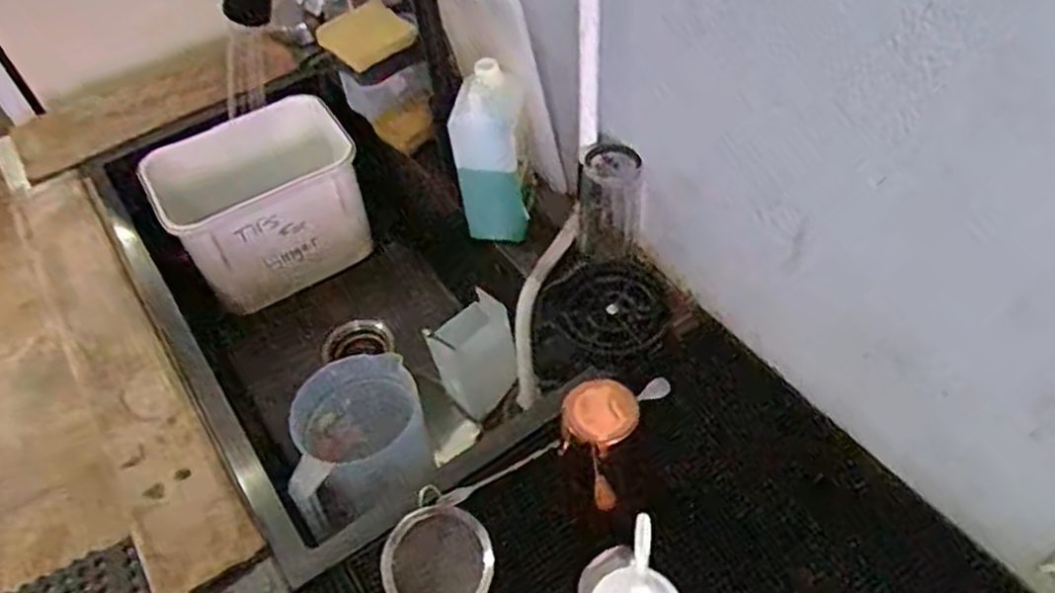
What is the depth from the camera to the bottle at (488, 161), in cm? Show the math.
Opposite edges: (480, 59), (495, 241)
Actual span parallel to the image plane: about 20.7 cm
Span in the image = sqrt((495 - 480)^2 + (241 - 59)^2) = 183 px
Focal length: about 760 px
Distance from the camera = focal length * actual span / span in the image = 760 * 20.7 / 183 = 86.0 cm
